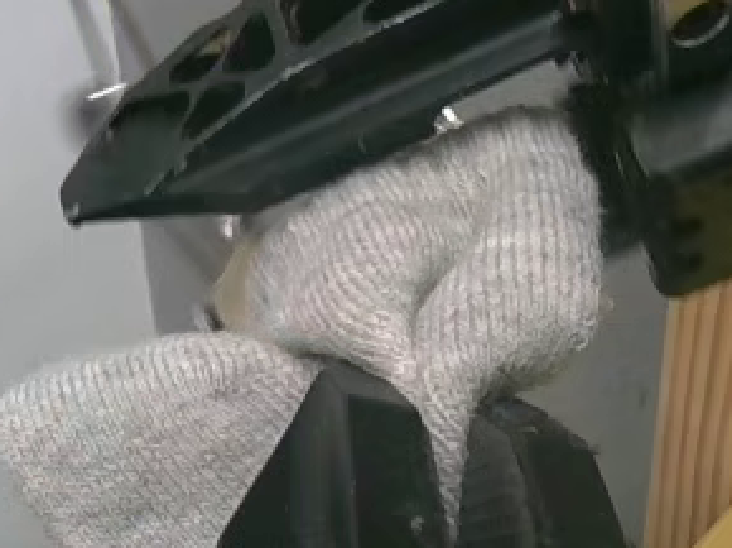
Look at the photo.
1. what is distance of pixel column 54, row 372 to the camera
Around 4.2 inches.
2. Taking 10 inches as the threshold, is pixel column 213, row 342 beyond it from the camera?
No.
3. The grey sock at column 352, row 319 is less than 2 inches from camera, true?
No.
